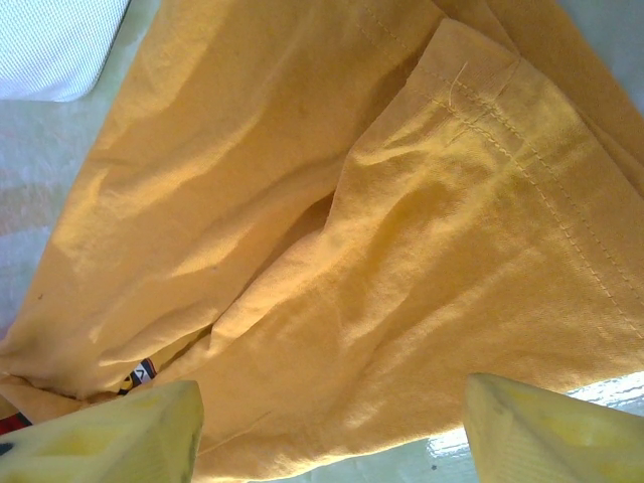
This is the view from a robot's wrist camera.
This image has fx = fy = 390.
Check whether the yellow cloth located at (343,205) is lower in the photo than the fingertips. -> No.
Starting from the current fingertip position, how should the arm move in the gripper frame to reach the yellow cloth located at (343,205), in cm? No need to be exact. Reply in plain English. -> I can touch the yellow cloth located at (343,205) with my fingertips by moving 1 centimeter to the right, 2 centimeters up and 7 centimeters forward.
